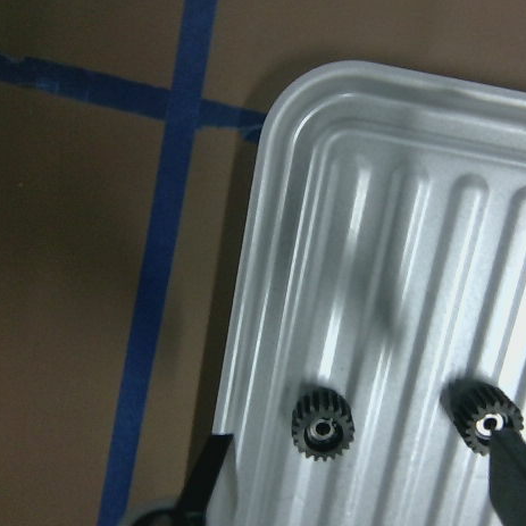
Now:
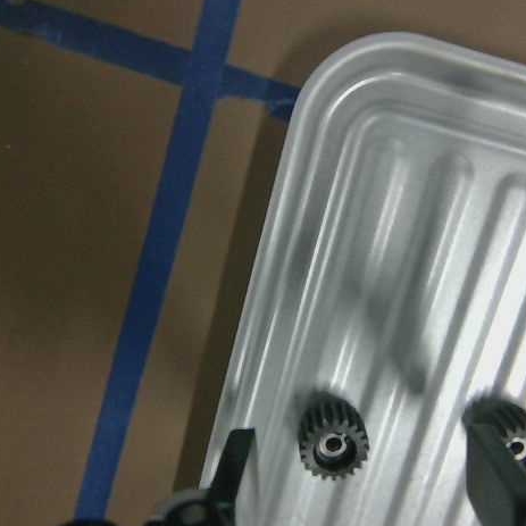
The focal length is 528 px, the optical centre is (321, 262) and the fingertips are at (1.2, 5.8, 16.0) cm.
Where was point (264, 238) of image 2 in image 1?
[245, 246]
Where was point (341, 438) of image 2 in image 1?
[329, 423]
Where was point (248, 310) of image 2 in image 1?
[236, 313]
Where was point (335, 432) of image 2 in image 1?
[323, 417]
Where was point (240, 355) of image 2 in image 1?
[232, 353]
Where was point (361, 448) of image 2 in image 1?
[347, 430]
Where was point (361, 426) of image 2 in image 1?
[346, 411]
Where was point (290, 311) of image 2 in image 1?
[276, 312]
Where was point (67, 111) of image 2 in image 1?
[67, 150]
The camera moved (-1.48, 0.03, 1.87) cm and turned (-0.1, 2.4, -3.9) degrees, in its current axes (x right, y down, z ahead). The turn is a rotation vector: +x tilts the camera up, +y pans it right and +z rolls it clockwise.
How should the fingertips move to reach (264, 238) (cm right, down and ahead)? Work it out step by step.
Match in image 1: (245, 246)
Lens distortion: small
Corrected for the turn = (245, 246) rotated by (0.1, -2.4, 3.9) degrees = (224, 239)
Disparity in x = 224 - 264 = -40 px
Pixels from centre = 224 - 321 = -97 px
Depth = (focal length * move right - pixels from centre * move ahead) / disparity = (528 * (-1.48) - (-97) * 1.87) / (-40) = (-781.44 - (-181.39)) / (-40) = -600.05 / (-40) = 15.0 cm
Right of the camera = (x - centre x) * depth / focal length = (264 - 321) * 15.0 / 528 = -1.6 cm
Down from the camera = (y - centre y) * depth / focal length = (238 - 262) * 15.0 / 528 = -0.7 cm
Offset = (right, down, depth) - fingertips = (-1.6, -0.7, 15.0) - (1.2, 5.8, 16.0) = (-2.8, -6.5, -1.0) cm
Would closing now pinch that exact spot? no
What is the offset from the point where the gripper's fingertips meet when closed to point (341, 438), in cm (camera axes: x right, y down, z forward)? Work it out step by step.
Match in image 1: (329, 423)
Lens distortion: small
Corrected for the turn = (329, 423) rotated by (0.1, -2.4, 3.9) degrees = (296, 422)
Disparity in x = 296 - 341 = -45 px
Pixels from centre = 296 - 321 = -25 px
Depth = (focal length * move right - pixels from centre * move ahead) / disparity = (528 * (-1.48) - (-25) * 1.87) / (-45) = (-781.44 - (-46.75)) / (-45) = -734.69 / (-45) = 16.3 cm
Right of the camera = (x - centre x) * depth / focal length = (341 - 321) * 16.3 / 528 = 0.6 cm
Down from the camera = (y - centre y) * depth / focal length = (438 - 262) * 16.3 / 528 = 5.4 cm
Offset = (right, down, depth) - fingertips = (0.6, 5.4, 16.3) - (1.2, 5.8, 16.0) = (-0.6, -0.4, 0.3) cm
Would closing now pinch that exact spot? yes
